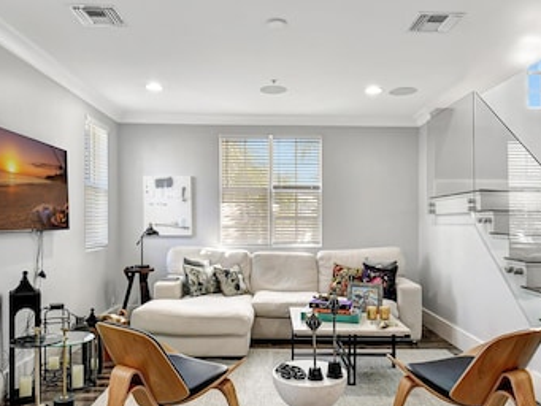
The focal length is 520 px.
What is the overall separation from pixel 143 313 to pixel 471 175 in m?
3.25

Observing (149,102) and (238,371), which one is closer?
(238,371)

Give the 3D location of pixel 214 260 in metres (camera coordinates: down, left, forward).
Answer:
(0.66, 0.63, 5.90)

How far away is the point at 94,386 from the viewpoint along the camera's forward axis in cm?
393

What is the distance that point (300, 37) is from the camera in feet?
12.1

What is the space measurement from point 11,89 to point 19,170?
0.60 metres

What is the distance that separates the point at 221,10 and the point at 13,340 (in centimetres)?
243

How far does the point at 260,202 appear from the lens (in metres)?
6.52

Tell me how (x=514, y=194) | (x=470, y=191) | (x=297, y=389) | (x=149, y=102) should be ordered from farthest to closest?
(x=149, y=102)
(x=470, y=191)
(x=514, y=194)
(x=297, y=389)

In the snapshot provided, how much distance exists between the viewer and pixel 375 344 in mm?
4563

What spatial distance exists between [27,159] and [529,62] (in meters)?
3.99

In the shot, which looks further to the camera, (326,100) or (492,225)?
(326,100)

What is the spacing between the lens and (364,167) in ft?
21.5

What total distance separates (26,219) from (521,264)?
11.6 feet

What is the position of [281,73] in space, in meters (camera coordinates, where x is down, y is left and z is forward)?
(-1.14, -0.10, 4.60)

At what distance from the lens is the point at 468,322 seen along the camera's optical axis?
489 centimetres

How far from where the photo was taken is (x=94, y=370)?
407 cm

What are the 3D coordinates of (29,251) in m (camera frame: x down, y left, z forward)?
(0.37, 1.83, 3.96)

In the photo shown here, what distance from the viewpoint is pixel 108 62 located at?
4.30 m

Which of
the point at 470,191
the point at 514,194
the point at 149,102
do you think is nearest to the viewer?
the point at 514,194

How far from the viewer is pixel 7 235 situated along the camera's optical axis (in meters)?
3.66

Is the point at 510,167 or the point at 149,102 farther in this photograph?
the point at 149,102

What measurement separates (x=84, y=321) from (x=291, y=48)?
105 inches
